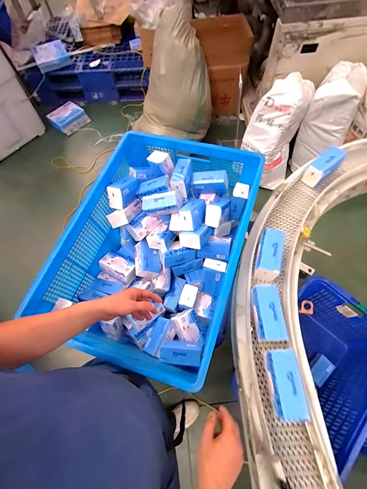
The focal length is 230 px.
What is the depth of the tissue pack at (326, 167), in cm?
86.4
